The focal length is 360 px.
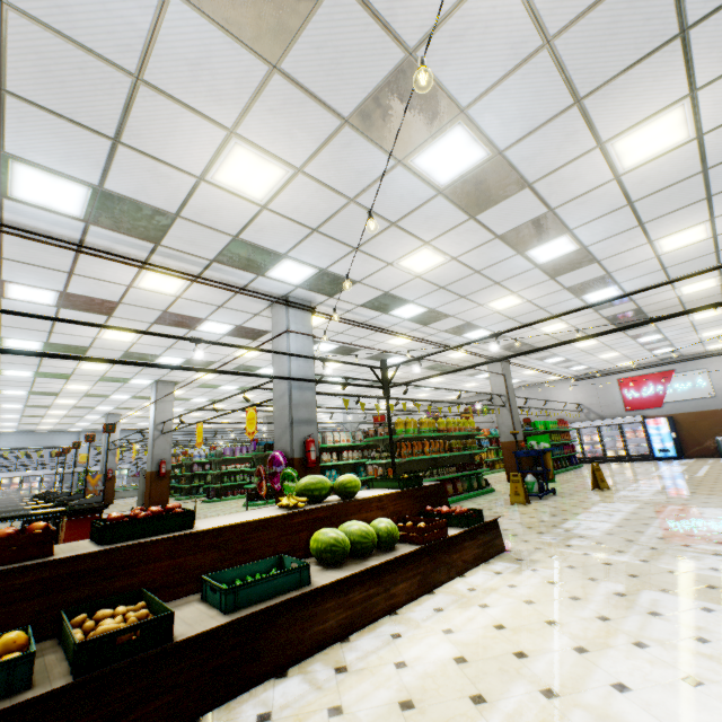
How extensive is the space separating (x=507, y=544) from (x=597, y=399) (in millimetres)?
19182

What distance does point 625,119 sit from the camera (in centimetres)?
417

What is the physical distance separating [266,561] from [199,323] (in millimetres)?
7012

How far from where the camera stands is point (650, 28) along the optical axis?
325 cm

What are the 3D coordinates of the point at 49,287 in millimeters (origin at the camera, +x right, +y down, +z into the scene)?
(-5816, -1378, 6730)

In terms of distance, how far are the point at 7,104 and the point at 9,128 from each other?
316 millimetres

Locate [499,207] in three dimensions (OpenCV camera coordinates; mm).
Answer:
(2119, -2361, 5535)

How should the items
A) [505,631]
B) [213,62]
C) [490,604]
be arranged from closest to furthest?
[505,631], [213,62], [490,604]

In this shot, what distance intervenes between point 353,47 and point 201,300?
19.3 feet

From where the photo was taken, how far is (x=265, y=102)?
3621 mm

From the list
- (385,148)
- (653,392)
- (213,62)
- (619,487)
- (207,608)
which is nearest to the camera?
(207,608)

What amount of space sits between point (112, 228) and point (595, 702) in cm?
712

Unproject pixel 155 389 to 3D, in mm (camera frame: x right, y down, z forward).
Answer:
(-8163, 1141, 14312)

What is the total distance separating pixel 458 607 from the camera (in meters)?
3.52

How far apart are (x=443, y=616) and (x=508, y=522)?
4305 mm

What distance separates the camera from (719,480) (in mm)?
10195

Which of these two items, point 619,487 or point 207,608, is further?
point 619,487

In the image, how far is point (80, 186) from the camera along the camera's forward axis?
4477mm

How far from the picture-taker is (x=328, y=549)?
3.51 meters

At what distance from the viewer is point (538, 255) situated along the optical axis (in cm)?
709

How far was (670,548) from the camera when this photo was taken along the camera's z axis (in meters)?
4.71

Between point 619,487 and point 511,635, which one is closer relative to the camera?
point 511,635

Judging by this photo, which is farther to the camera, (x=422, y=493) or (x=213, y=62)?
(x=422, y=493)
